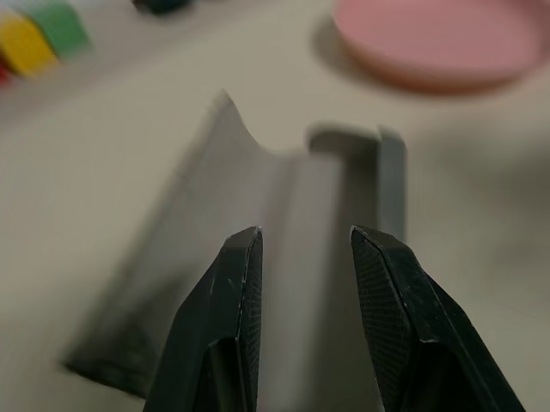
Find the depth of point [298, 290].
5.9 in.
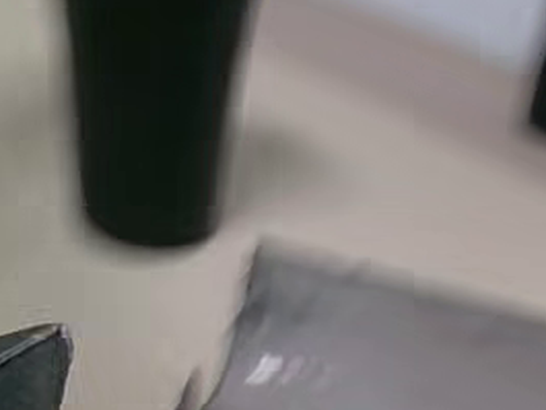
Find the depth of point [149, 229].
12.6 in.
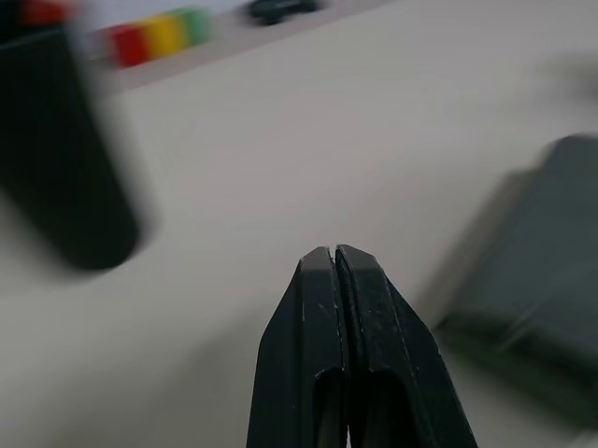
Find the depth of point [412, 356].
2.4 in.
